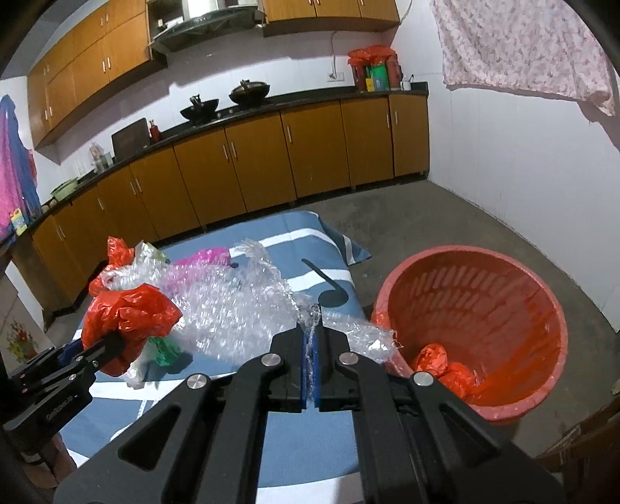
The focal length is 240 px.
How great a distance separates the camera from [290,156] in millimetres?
1507

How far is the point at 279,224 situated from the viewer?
0.478 meters

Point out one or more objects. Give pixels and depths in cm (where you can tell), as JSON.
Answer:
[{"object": "orange basket", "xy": [477, 295], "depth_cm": 33.4}, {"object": "clear bubble wrap sheet", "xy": [240, 310]}]

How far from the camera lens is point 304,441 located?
0.154 m

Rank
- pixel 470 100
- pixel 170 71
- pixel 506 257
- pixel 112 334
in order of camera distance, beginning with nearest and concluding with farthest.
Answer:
pixel 112 334 → pixel 506 257 → pixel 470 100 → pixel 170 71

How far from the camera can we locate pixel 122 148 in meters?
1.497

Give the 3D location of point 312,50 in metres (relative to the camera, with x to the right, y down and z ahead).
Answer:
(0.026, -1.732, 1.516)

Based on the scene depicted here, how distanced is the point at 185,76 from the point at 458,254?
224.0 cm

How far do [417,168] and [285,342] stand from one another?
200.1cm

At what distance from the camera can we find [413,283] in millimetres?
333

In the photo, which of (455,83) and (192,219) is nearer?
(455,83)

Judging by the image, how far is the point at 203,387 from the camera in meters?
0.061

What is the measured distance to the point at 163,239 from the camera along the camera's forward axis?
1.668 metres

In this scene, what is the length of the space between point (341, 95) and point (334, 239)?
48.99 inches

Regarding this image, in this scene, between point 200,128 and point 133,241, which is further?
point 133,241

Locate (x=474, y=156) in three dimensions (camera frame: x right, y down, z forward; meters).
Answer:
(1.079, -0.629, 1.206)

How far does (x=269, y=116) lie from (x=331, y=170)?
580mm

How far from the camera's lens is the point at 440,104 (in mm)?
1304
